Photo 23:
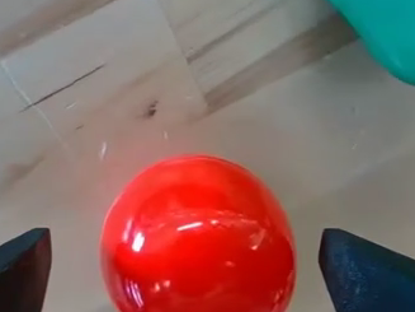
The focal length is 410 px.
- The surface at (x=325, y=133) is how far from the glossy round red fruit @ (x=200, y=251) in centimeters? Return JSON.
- {"value_cm": 7.0}
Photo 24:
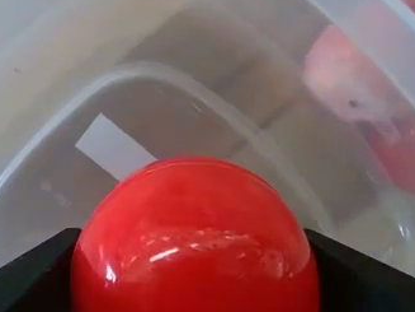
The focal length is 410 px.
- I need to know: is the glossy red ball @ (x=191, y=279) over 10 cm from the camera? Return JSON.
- {"value": false}
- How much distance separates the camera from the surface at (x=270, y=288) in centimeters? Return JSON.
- {"value_cm": 7.7}
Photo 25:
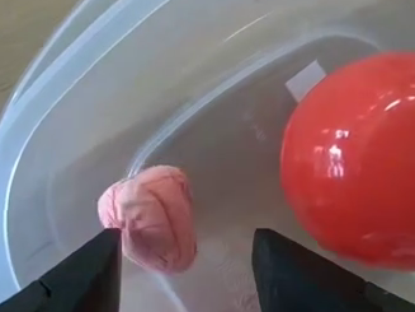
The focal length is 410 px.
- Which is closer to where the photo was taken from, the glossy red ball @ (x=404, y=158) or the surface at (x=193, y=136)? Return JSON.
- {"value": "glossy red ball @ (x=404, y=158)"}
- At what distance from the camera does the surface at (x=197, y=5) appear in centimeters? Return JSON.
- {"value_cm": 13.3}
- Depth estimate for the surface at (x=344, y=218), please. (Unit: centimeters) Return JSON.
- {"value_cm": 10.5}
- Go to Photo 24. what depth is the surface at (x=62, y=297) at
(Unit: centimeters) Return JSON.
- {"value_cm": 8.3}
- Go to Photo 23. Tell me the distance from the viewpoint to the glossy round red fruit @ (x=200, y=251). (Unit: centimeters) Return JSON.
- {"value_cm": 9.9}
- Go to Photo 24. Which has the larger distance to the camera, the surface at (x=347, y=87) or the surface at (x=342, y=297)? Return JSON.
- {"value": "surface at (x=347, y=87)"}
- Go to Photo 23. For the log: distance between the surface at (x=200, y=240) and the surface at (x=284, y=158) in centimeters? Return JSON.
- {"value_cm": 5.6}
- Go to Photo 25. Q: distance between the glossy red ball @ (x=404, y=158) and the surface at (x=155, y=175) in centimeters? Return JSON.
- {"value_cm": 6.0}
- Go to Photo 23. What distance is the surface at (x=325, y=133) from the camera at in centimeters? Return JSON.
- {"value_cm": 14.6}
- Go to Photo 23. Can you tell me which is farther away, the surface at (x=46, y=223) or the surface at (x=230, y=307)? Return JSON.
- {"value": "surface at (x=46, y=223)"}
